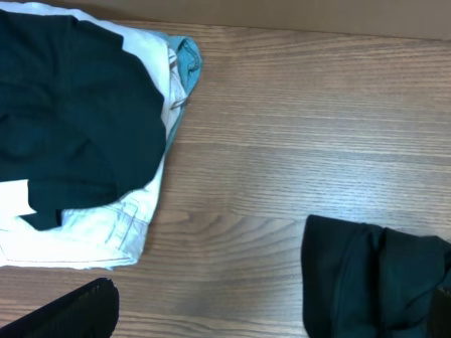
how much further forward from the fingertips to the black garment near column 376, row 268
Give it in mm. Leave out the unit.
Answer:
211
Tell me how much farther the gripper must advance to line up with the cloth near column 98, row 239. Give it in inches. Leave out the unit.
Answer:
7.2
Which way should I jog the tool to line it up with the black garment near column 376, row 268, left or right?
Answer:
right
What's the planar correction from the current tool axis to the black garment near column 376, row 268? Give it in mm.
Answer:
112 to the right; 172 down
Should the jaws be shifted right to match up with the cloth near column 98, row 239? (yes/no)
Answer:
no
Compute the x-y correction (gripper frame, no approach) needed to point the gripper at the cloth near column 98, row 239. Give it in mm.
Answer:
168 to the left; 114 down
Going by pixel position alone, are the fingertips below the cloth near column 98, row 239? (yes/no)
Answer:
yes
